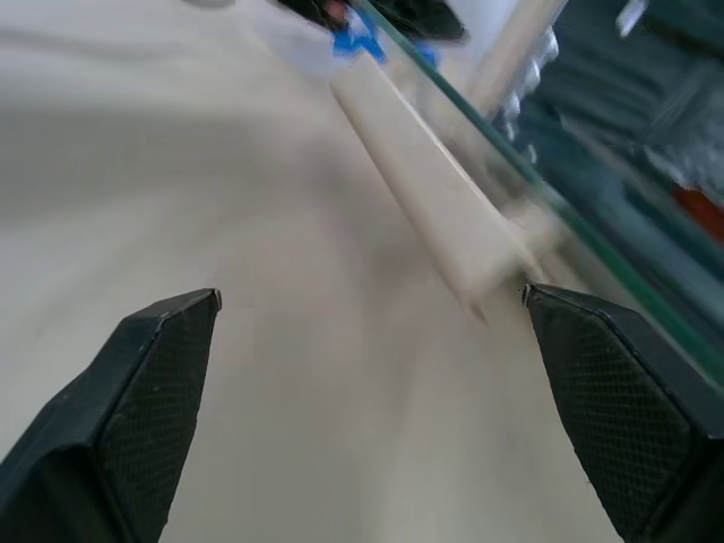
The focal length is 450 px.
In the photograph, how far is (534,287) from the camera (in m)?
0.102

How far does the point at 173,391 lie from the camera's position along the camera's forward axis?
0.072 m

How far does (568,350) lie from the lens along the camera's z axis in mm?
81

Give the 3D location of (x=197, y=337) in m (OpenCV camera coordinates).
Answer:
(-0.030, 0.013, 0.085)

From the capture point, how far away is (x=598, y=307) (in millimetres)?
76

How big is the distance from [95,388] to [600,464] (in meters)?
0.078

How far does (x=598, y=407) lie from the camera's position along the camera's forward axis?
72 mm

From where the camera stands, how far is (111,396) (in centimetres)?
6.0

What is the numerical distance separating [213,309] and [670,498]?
0.088 metres

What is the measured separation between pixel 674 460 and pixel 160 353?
2.91 inches

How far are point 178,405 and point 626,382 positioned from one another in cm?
7.0

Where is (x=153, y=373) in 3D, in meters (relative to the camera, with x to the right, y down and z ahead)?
(-0.031, 0.015, 0.067)

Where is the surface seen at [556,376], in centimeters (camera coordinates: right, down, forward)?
(3.9, 2.1, 8.7)

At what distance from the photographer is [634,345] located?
6.6 centimetres

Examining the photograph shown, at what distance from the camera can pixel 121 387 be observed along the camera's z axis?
61 mm

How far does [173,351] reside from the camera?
74 mm
